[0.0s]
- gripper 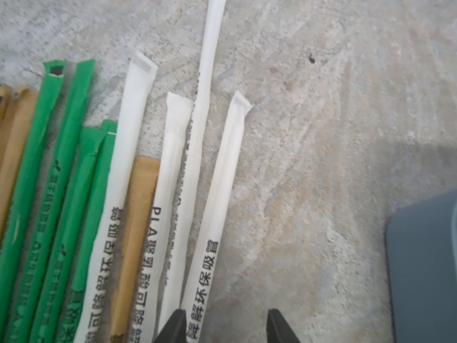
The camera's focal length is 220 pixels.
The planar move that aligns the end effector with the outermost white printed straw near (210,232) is ten millimetres left and eighteen millimetres up.
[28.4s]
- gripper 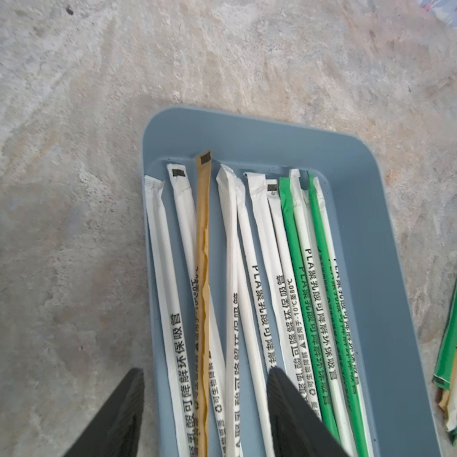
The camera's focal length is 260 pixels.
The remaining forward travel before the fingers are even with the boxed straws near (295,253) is one hundred millimetres.
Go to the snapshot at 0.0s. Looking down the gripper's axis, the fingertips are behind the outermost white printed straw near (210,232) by thirty-four millimetres.
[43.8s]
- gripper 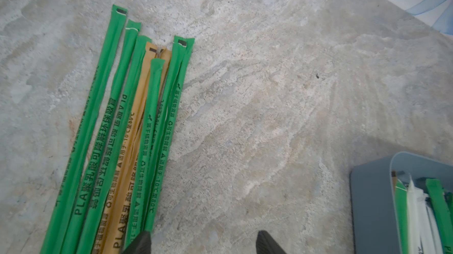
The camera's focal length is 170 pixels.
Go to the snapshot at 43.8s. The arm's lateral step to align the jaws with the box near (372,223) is one hundred fifty-three millimetres right.
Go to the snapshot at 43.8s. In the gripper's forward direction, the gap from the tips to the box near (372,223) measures forty-six millimetres.
